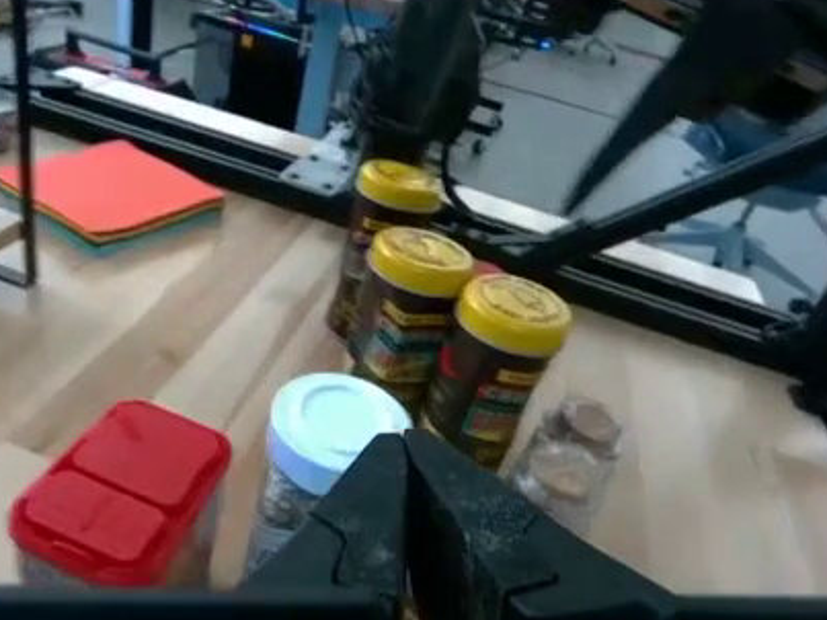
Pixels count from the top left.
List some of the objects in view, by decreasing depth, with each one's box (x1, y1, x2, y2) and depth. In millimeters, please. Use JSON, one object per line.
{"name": "black computer tower", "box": [191, 10, 306, 129], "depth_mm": 2322}
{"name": "brown jar with yellow lid", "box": [351, 226, 474, 413], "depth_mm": 305}
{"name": "glass jar with cork", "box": [507, 396, 624, 536], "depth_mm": 286}
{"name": "brown jar with yellow lid", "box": [419, 273, 573, 470], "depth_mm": 280}
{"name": "white-lidded jar", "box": [246, 374, 410, 573], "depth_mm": 204}
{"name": "red-lidded container", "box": [10, 400, 232, 587], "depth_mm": 198}

